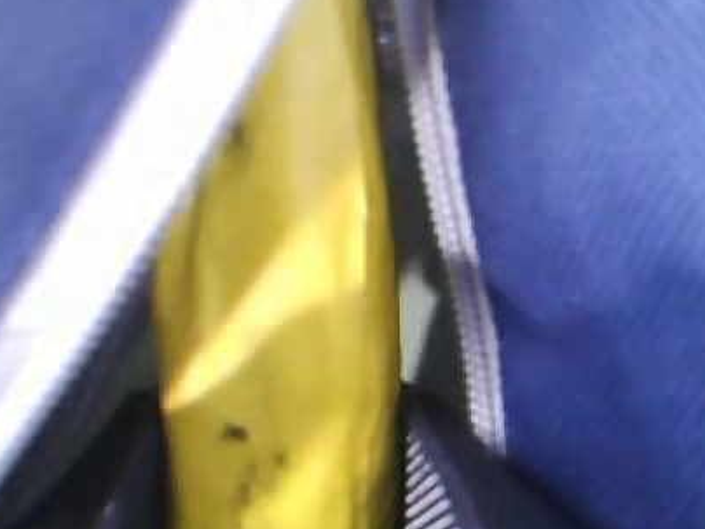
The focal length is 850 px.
(1) If I drew a straight line from pixel x=341, y=318 to the banana @ x=283, y=456, how long would it be? (Unit: centimeters)
Solution: 1.6 cm.
(2) Work out how far the banana @ x=283, y=456 is from the camera's viewpoint. (Unit: centimeters)
Solution: 9.3 cm.
(3) Tell me the distance between the camera and pixel x=314, y=494. (Unit: centimeters)
Solution: 9.3 cm.
(4) Under 6.3 cm from the camera, pixel x=301, y=467? True or false?
Solution: False.
(5) How far away does pixel x=355, y=391 sit from the point where this was shot? (Unit: centimeters)
Solution: 9.4 cm.
(6) Pixel x=341, y=145 — depth? (Unit: centimeters)
Solution: 9.1 cm.
(7) What's the 3D distance pixel x=513, y=474 to pixel x=301, y=467? (Unit: centimeters)
Solution: 2.6 cm.
(8) dist pixel x=341, y=145 to pixel x=355, y=391? (Unit: centimeters)
Solution: 2.7 cm.
